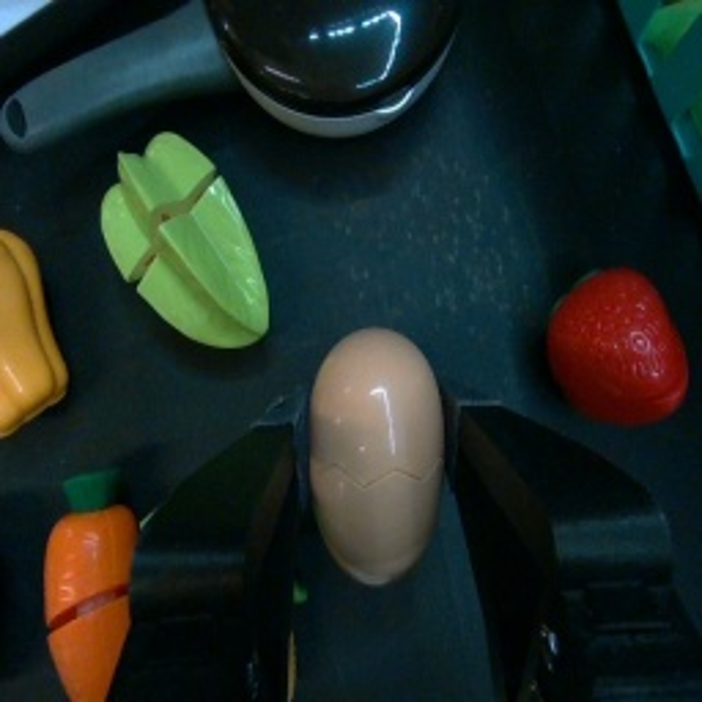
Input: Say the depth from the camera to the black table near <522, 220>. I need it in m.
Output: Roughly 0.187 meters.
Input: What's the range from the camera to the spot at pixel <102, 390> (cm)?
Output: Somewhere near 18.4 centimeters.
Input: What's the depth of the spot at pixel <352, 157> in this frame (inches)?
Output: Looks like 7.5 inches.
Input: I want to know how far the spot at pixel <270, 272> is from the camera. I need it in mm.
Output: The spot at pixel <270, 272> sits about 185 millimeters away.
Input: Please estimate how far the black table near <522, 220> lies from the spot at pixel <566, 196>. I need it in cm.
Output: I'd say 2.2 centimeters.
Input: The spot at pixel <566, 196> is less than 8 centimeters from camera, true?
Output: no
